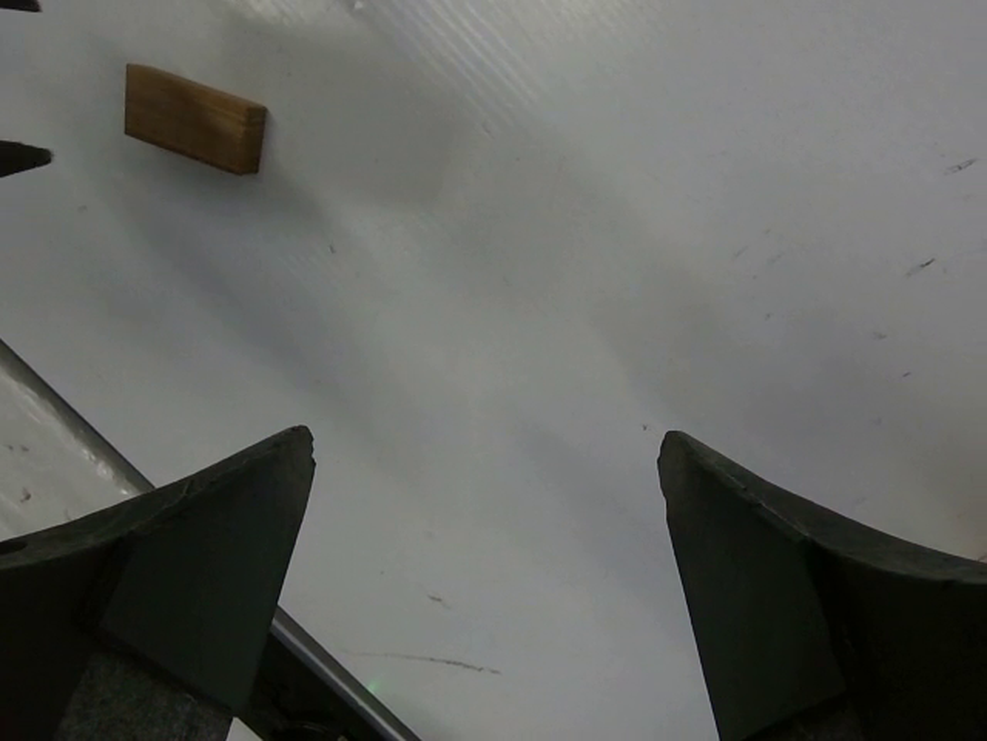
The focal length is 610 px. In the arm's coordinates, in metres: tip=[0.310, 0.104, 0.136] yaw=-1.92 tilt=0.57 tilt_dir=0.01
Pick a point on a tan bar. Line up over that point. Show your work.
Tan bar: pixel (195, 118)
Spot straight below the gripper: (560, 316)
Offset right in the image ≈ -0.157 m
Offset up in the image ≈ 0.083 m
Image right, in the arm's axes = (cos(yaw), sin(yaw)) = (cos(-1.92), sin(-1.92)) = (-0.342, -0.940)
Image up, in the arm's axes = (-sin(yaw), cos(yaw)) = (0.940, -0.342)
Move = offset right · image right + offset up · image up = -0.157 · (-0.342, -0.940) + 0.083 · (0.940, -0.342) = (0.132, 0.119) m
Target = tip + move = (0.310, 0.104) + (0.132, 0.119) = (0.442, 0.223) m
Distance to move = √(0.132² + 0.119²) = 0.178 m
Already lined up (within 0.02 m)? 0.178 ≥ 0.02, so no
